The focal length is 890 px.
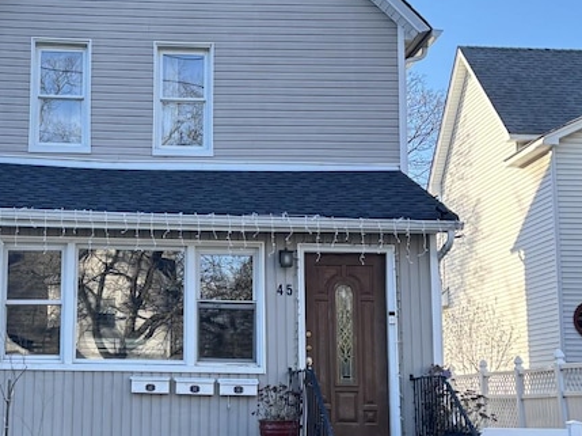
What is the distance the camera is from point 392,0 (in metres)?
11.7

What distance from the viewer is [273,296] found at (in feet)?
33.7

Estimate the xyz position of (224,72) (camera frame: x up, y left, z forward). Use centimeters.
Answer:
(185, 86, 1141)

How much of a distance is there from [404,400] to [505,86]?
37.1 feet

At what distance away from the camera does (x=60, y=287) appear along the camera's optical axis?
988 centimetres

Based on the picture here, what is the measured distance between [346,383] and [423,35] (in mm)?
4719

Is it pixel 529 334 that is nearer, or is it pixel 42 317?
pixel 42 317

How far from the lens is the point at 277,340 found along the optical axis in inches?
402

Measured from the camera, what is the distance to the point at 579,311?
16.7 m

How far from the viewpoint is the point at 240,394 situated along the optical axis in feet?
32.7

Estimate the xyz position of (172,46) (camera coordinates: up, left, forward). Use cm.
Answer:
(220, 153, 1142)

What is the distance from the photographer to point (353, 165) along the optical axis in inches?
451

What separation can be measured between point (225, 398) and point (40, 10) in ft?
17.7

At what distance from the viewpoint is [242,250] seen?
10.3m

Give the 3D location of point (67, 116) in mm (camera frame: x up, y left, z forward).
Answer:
(1301, 2841, 11080)

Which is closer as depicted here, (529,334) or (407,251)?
(407,251)

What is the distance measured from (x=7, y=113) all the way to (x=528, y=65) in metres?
13.7

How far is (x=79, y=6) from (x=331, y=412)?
592 cm

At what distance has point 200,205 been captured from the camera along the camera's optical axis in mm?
10021

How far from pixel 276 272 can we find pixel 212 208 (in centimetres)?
107
